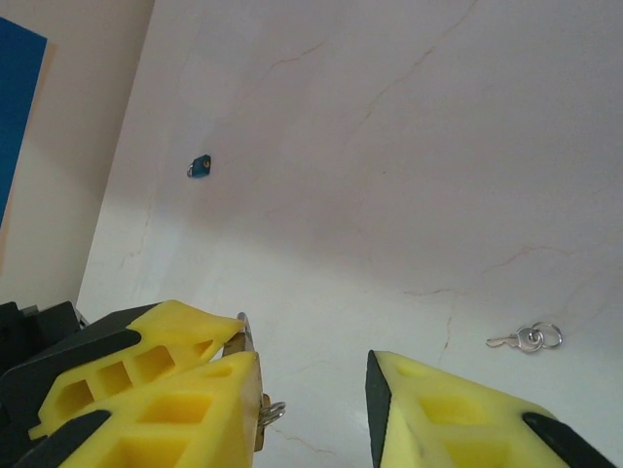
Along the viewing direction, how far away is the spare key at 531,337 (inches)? Its depth is about 8.4 in.
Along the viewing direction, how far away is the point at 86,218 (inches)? Its depth is about 28.4 in.
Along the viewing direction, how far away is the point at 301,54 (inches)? Its depth is about 15.4 in.
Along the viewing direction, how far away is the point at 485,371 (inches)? Its depth is about 8.9 in.
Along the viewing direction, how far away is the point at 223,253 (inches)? Its depth is about 16.5 in.
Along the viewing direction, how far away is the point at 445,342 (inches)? Its depth is about 9.6 in.
